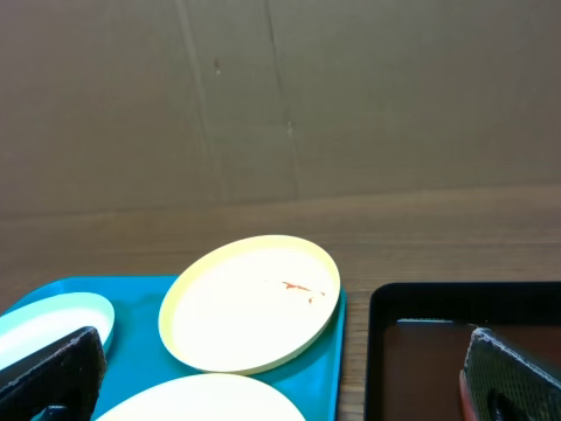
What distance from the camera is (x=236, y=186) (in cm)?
68.7

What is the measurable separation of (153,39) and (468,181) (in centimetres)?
54.8

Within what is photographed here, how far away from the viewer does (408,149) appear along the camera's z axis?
0.584 m

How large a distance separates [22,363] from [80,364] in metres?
0.014

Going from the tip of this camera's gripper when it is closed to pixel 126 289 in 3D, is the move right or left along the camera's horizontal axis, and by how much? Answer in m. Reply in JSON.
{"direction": "left", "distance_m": 0.196}

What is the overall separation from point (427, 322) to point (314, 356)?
0.341ft

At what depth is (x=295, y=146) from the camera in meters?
0.628

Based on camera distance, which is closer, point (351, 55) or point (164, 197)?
point (351, 55)

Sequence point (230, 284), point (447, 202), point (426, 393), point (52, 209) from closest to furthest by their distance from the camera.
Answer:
point (426, 393)
point (230, 284)
point (447, 202)
point (52, 209)

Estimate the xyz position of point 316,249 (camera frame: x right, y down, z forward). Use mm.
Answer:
(39, 43, 417)

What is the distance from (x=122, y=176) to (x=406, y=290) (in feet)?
1.979

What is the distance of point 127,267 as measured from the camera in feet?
1.797

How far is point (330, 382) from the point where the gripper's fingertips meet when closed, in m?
0.234

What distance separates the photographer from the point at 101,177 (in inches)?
29.81

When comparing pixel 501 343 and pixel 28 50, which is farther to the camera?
pixel 28 50

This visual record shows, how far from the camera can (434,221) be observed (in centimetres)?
50.5

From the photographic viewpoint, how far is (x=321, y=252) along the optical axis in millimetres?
410

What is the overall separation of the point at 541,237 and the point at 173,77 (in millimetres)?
576

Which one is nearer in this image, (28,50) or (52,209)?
(28,50)

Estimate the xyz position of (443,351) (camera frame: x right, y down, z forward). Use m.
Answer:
(0.132, 0.114, 0.304)

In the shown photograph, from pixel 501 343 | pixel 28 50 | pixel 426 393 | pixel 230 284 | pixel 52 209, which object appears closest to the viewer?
pixel 501 343

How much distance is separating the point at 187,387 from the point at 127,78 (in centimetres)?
54.1

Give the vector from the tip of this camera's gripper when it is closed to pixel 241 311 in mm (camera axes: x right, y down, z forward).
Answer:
(-40, 69, 294)

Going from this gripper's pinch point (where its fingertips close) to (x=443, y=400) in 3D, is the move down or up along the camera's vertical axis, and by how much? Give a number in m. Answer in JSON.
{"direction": "down", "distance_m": 0.100}

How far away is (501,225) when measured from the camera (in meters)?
0.465

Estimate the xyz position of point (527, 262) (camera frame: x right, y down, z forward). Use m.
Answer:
(0.258, 0.054, 0.391)

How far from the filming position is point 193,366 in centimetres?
32.0
